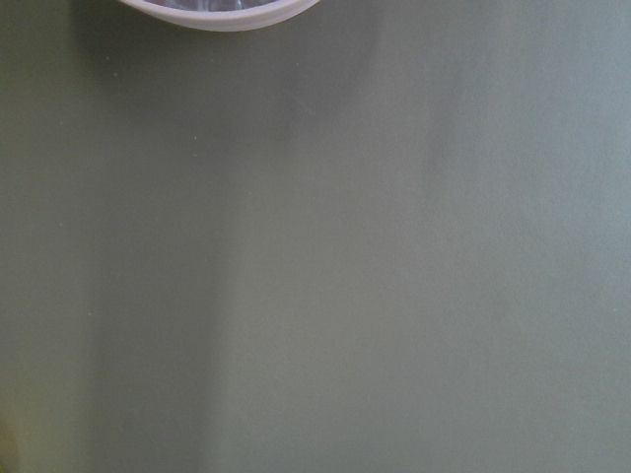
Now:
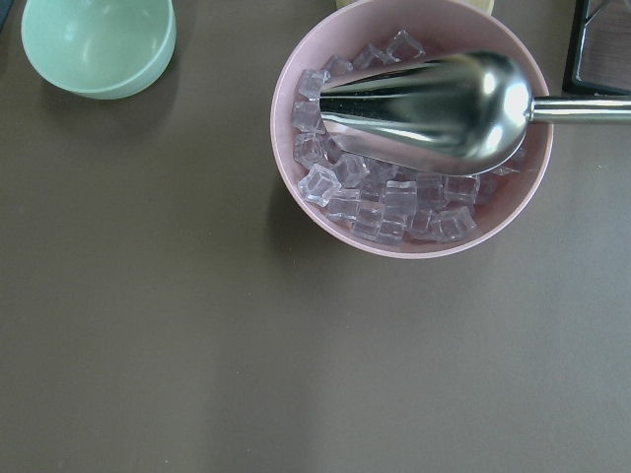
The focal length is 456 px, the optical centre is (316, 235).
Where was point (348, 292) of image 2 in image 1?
[192, 109]
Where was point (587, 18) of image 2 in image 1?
out of view
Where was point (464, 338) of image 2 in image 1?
[343, 155]
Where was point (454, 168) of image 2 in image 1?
out of view
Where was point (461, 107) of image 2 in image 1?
out of view
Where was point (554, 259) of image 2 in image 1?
[454, 44]
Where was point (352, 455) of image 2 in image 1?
[216, 306]
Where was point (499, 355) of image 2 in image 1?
[386, 172]
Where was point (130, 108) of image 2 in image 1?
out of view
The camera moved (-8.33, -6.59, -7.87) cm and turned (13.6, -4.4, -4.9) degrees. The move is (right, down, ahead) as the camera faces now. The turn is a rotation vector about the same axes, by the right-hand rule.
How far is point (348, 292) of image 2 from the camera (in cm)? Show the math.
In image 1: (192, 109)
Lens distortion: small
With the camera's turn undone = (192, 109) rotated by (-13.6, 4.4, 4.9) degrees = (239, 213)
Shift in x = 239 − 348 = -109 px
Pixels from centre = 239 − 316 = -77 px
Depth = (focal length × move right − pixels from centre × move ahead) ÷ shift = (456 × (-8.33) − (-77) × (-7.87)) ÷ (-109) = (-3798.48 − 605.99) ÷ (-109) = -4404.47 ÷ (-109) = 40.4 cm
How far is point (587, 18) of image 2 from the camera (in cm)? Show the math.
In image 1: out of view, so can't triangulate
Depth by eye ≈ 42.5 cm
